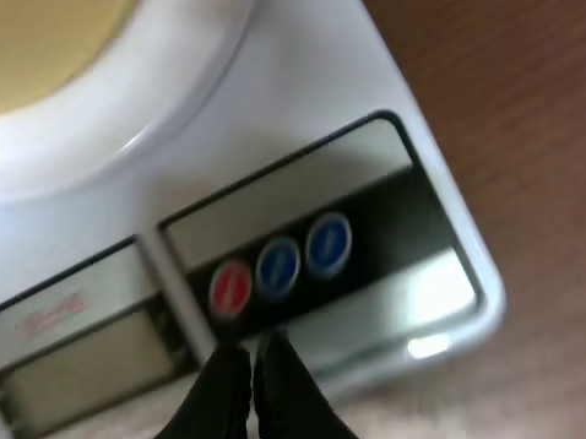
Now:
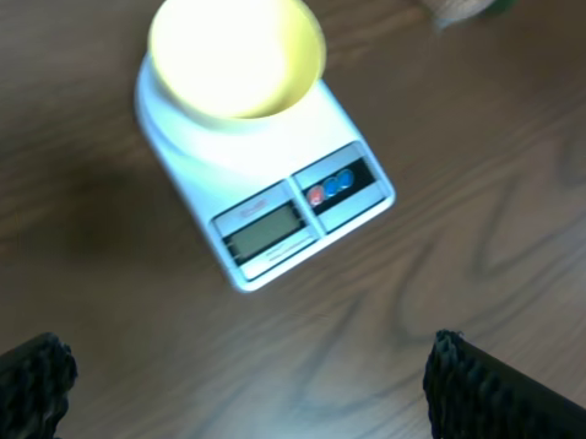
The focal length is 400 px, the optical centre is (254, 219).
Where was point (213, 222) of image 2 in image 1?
out of view
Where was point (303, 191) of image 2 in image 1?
[190, 276]
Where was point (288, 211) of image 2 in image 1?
[146, 327]
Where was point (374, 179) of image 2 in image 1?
[438, 248]
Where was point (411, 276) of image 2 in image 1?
out of view
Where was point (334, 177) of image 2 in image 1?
[290, 238]
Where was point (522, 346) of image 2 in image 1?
out of view
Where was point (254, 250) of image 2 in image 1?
[59, 416]
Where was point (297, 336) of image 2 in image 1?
out of view
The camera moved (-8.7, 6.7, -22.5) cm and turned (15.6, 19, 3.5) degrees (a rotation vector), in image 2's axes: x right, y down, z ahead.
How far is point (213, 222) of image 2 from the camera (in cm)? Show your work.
Match in image 1: out of view, so can't triangulate
Estimated depth ≈ 29.6 cm
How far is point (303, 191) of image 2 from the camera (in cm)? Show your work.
Match in image 1: (190, 276)
Lens distortion: small
Corrected for the turn = (190, 276) rotated by (-15.6, -19, -3.5) degrees = (35, 420)
Parallax in x = 35 − 303 = -268 px
Pixels from centre = 35 − 254 = -219 px
Depth = (focal length × move right − pixels from centre × move ahead) / parallax = (400 × (-8.7) − (-219) × (-22.5)) / (-268) = (-3480 − 4927.5) / (-268) = -8407.5 / (-268) = 31.4 cm
